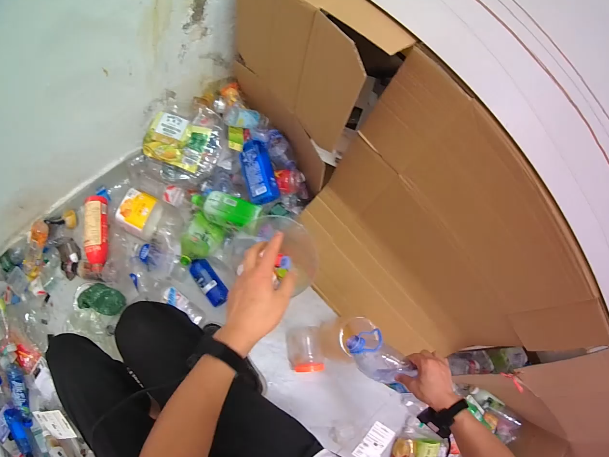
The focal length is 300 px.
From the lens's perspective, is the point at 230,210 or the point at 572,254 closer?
the point at 572,254

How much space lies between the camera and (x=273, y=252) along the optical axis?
0.42m

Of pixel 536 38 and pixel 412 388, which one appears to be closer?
pixel 536 38

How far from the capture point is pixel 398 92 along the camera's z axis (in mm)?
476

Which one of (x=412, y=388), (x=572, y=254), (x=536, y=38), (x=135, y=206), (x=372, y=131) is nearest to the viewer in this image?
(x=536, y=38)

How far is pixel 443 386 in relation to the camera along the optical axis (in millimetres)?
426

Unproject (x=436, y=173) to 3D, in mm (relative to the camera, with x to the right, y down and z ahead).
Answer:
(255, -107, 527)

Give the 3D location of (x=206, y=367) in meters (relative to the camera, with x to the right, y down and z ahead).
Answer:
(-0.118, 0.159, 0.303)

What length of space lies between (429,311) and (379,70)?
0.67 m

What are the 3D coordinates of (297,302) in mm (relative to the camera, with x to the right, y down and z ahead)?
(-26, 236, 923)

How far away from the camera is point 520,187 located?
1.270 feet

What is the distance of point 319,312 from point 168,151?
2.194 ft

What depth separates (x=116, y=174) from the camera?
83.9cm

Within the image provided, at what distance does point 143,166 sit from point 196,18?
47.1 centimetres

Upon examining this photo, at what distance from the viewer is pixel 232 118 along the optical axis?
31.47 inches

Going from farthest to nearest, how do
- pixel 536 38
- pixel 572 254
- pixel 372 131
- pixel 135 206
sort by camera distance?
pixel 135 206 > pixel 372 131 > pixel 572 254 > pixel 536 38

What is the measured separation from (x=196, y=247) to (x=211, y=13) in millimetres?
657

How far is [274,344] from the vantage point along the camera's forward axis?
84.8cm

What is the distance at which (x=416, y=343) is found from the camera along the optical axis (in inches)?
35.68

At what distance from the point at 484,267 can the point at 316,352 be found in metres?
0.54

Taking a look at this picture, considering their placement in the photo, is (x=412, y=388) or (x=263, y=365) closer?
(x=412, y=388)

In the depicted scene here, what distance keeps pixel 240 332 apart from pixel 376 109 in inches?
18.64

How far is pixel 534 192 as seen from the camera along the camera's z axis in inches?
14.49
